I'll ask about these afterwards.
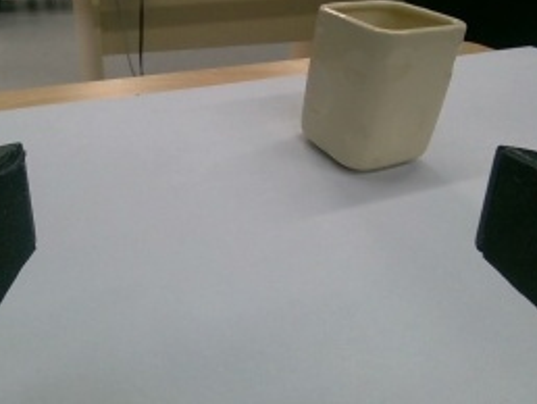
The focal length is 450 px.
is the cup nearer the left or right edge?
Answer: Right
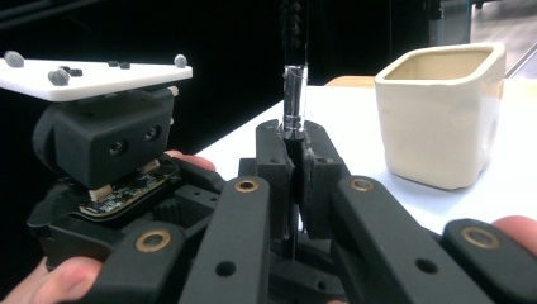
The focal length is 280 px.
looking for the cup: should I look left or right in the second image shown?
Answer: Right
